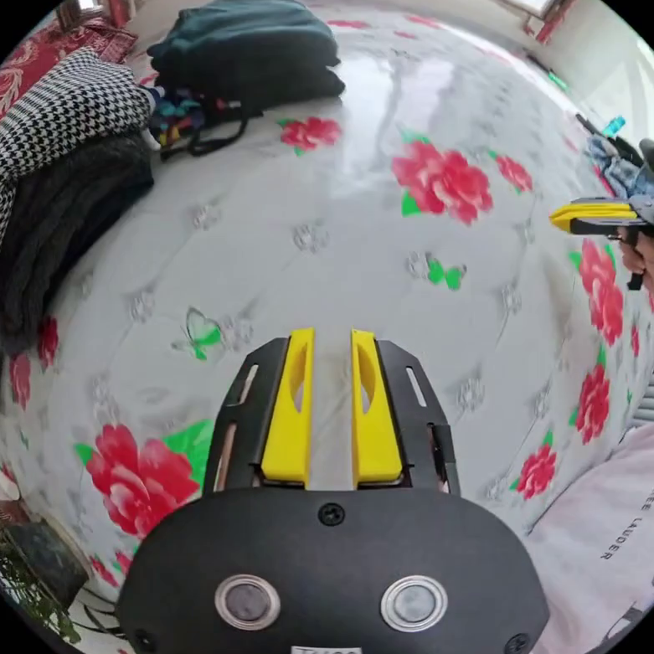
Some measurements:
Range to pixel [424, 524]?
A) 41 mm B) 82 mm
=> A
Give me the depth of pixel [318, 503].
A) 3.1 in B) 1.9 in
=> B
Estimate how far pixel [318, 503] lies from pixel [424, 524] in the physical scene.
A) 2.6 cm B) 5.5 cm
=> A
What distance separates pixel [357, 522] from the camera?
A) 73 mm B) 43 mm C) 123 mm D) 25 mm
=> B
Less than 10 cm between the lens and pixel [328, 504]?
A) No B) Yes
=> B
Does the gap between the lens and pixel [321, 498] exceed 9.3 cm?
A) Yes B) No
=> B
